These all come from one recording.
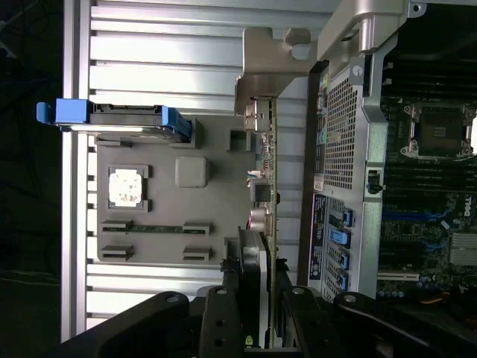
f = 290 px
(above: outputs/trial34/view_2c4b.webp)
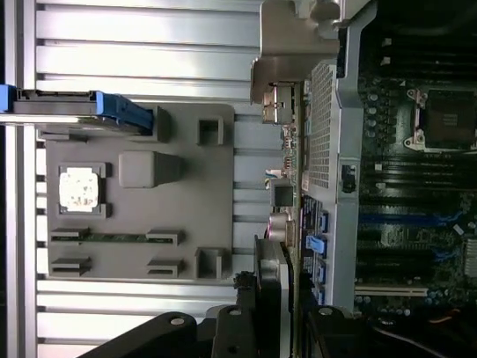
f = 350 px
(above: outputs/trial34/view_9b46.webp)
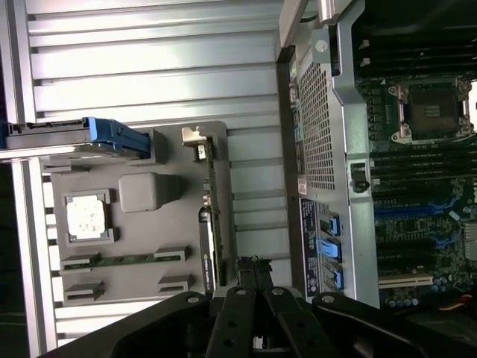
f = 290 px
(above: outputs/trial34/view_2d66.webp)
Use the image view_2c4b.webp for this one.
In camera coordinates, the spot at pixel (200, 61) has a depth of 15.9 inches.
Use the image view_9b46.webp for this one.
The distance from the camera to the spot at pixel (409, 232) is 15.4 inches.
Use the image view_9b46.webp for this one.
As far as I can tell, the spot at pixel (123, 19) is 16.2 inches from the camera.
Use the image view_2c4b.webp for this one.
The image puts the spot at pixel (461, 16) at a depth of 10.7 inches.
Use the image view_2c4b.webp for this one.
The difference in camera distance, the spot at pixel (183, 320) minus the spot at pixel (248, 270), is -1.1 inches.
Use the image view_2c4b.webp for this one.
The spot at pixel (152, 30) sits 15.9 inches from the camera.
